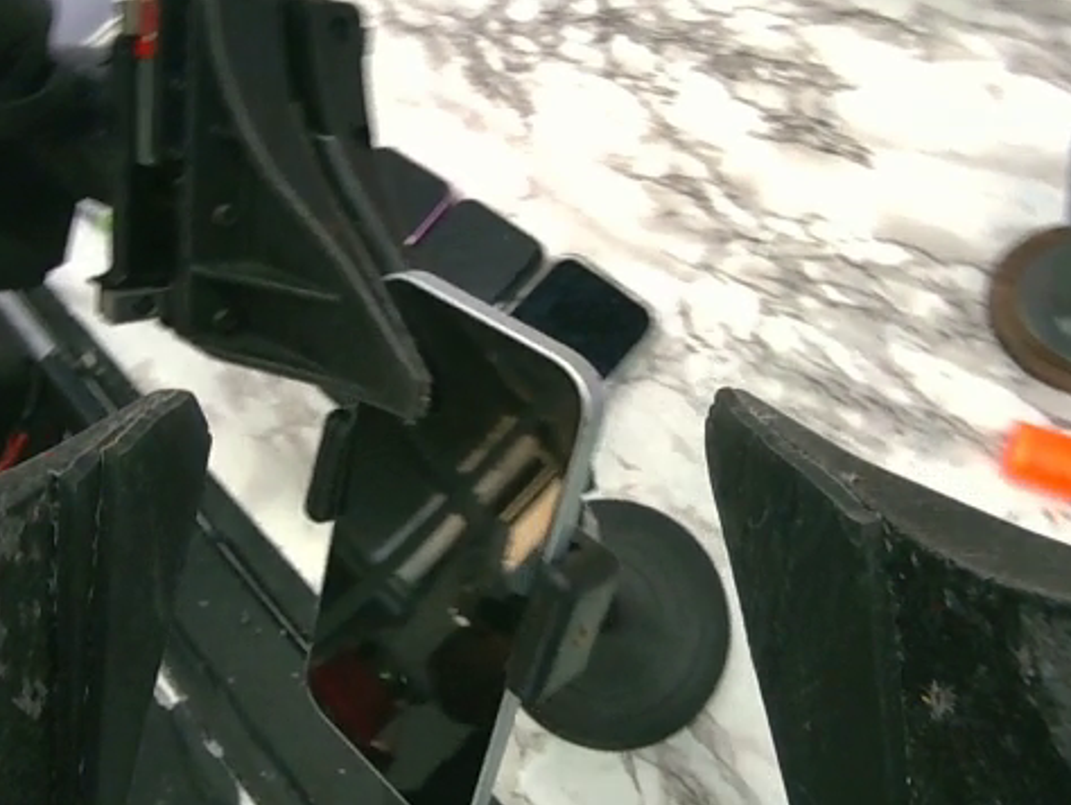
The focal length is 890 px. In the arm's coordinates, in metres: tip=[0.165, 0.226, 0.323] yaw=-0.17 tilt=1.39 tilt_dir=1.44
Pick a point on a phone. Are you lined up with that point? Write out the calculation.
Phone: pixel (462, 498)
Going straight down, the gripper lands at: (528, 516)
Gap right in the picture ≈ -0.019 m
Gap up in the picture ≈ 0.008 m
Picture right, in the arm's axes = (cos(yaw), sin(yaw)) = (cos(-0.17), sin(-0.17)) = (0.986, -0.169)
Picture up, in the arm's axes = (-sin(yaw), cos(yaw)) = (0.169, 0.986)
Move = gap right × picture right + gap up × picture up = -0.019 × (0.986, -0.169) + 0.008 × (0.169, 0.986) = (-0.017, 0.011) m
Goal = tip + move = (0.165, 0.226) + (-0.017, 0.011) = (0.148, 0.237) m
Length of the move = √((-0.017)² + 0.011²) = 0.02025 m
Lined up (within 0.02 m)? 0.02025 ≥ 0.02, so no
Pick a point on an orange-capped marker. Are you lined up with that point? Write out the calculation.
Orange-capped marker: pixel (1063, 464)
Going straight down, the gripper lands at: (528, 516)
Gap right in the picture ≈ 0.198 m
Gap up in the picture ≈ 0.070 m
Picture right, in the arm's axes = (cos(yaw), sin(yaw)) = (cos(-0.17), sin(-0.17)) = (0.986, -0.169)
Picture up, in the arm's axes = (-sin(yaw), cos(yaw)) = (0.169, 0.986)
Move = gap right × picture right + gap up × picture up = 0.198 × (0.986, -0.169) + 0.070 × (0.169, 0.986) = (0.207, 0.036) m
Goal = tip + move = (0.165, 0.226) + (0.207, 0.036) = (0.372, 0.262) m
Length of the move = √(0.207² + 0.036²) = 0.210 m
Lined up (within 0.02 m)? 0.210 ≥ 0.02, so no
